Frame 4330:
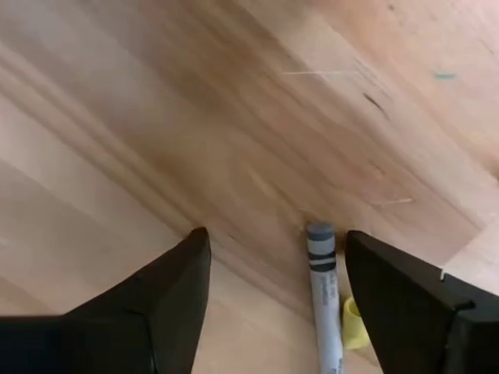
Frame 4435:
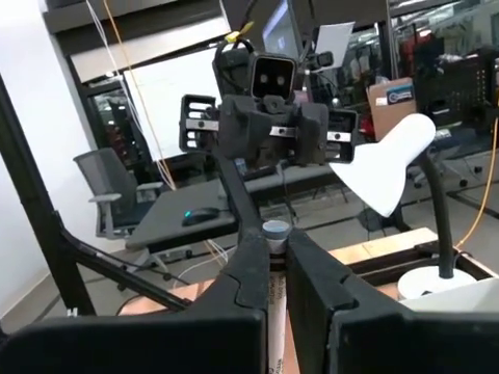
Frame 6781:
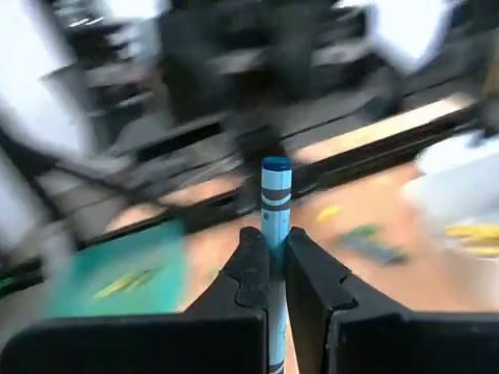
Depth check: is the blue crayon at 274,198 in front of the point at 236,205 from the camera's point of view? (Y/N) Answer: Y
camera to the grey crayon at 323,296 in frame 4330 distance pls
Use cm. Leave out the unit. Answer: 11.1
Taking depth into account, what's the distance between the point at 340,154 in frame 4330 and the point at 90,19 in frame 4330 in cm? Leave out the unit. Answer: 7.3
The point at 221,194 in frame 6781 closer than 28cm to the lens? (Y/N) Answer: N
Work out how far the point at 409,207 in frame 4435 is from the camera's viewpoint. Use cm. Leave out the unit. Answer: 294.3
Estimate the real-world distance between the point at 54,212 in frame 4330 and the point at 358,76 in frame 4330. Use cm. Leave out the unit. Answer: 9.3
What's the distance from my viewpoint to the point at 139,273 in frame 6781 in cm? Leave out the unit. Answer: 53.5
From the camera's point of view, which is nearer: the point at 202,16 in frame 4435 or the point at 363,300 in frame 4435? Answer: point at 363,300 in frame 4435
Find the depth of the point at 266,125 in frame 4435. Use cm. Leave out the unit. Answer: 27.1
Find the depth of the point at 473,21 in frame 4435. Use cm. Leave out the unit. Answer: 345.9
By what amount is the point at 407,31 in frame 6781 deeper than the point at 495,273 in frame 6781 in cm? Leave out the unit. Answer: 9.4
